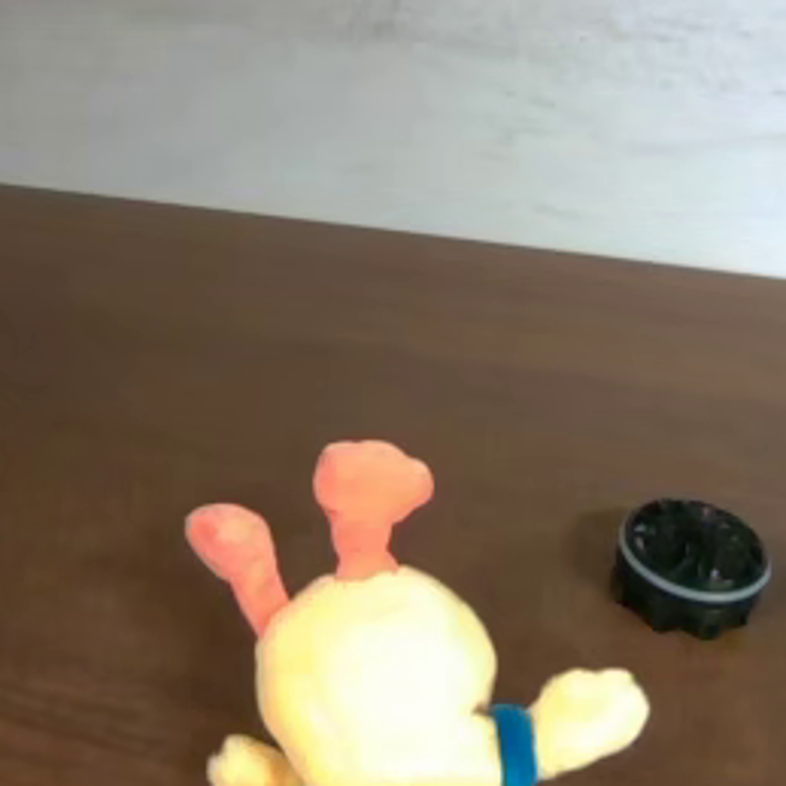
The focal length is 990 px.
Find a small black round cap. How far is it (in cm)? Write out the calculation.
Position in the image: (696, 569)
Edge pixels: (618, 554), (767, 583)
Size in the image = √((767 - 618)² + (583 - 554)²) = 152 px
Real size ≈ 5.1 cm
Depth = focal length × real size / size in the image = 990 × 5.1 / 152 = 33.2 cm
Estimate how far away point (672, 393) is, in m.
0.48
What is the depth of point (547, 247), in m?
0.62
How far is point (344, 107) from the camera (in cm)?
60.0
